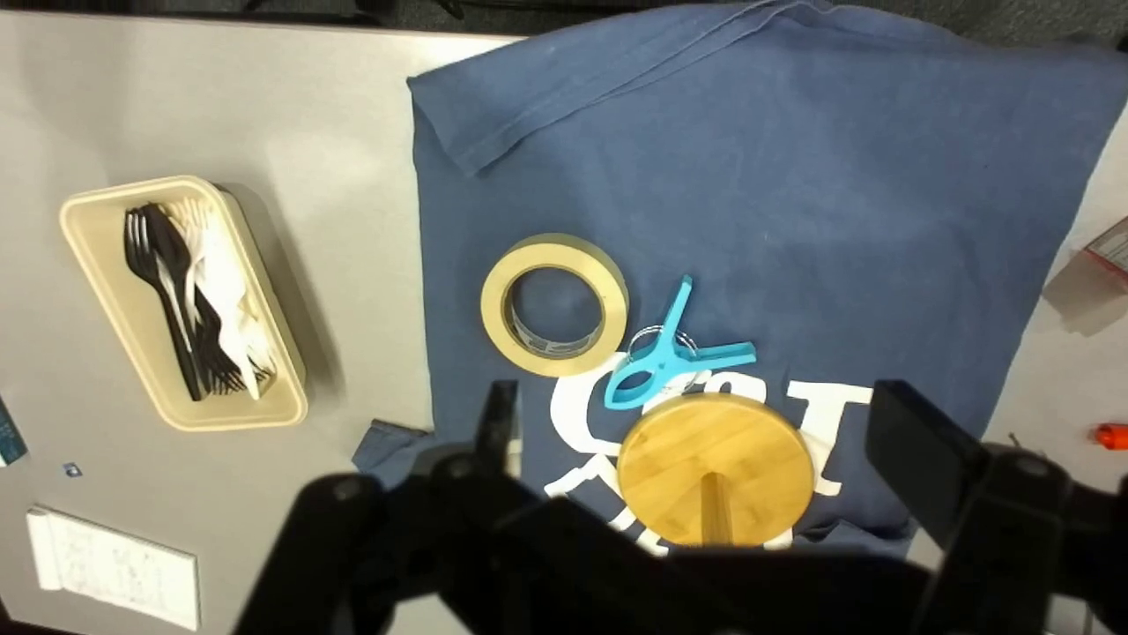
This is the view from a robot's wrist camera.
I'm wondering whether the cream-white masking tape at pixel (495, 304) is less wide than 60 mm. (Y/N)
N
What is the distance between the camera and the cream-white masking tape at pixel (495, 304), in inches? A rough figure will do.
20 in
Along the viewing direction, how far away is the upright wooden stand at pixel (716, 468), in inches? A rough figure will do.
22 in
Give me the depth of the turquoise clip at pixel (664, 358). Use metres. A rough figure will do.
0.49 m
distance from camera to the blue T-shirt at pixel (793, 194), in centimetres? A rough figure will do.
45 cm
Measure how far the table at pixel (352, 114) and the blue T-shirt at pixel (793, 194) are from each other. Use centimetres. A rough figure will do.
32 cm
